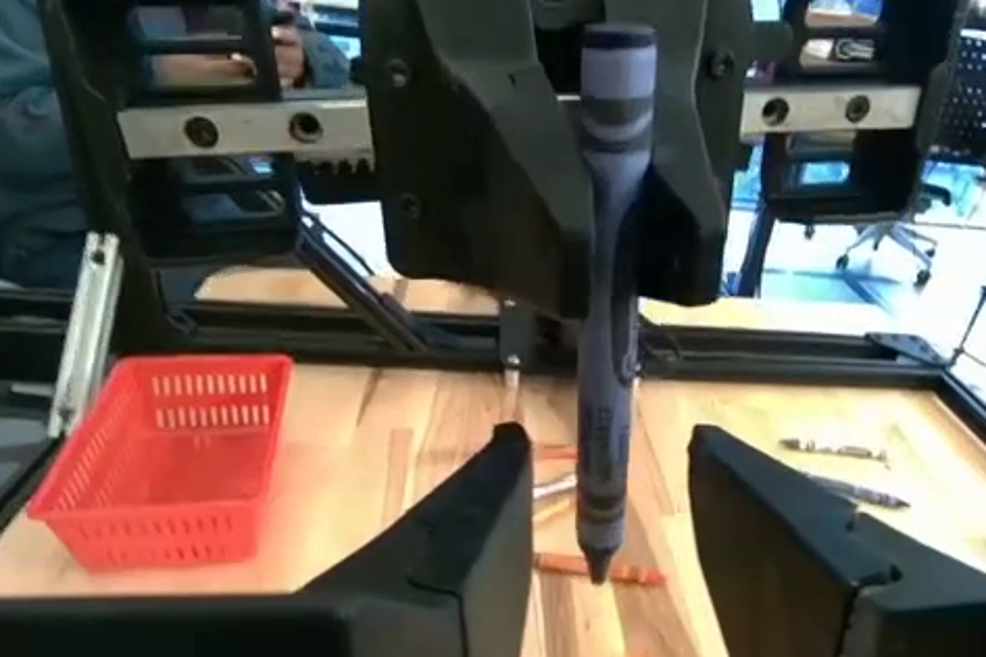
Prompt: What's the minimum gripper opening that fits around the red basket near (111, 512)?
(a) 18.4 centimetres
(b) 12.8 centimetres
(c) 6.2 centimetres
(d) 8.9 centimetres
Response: (b)

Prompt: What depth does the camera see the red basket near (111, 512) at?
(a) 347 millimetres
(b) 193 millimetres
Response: (a)

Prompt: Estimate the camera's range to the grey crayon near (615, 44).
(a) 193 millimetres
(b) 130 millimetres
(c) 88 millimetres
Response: (c)

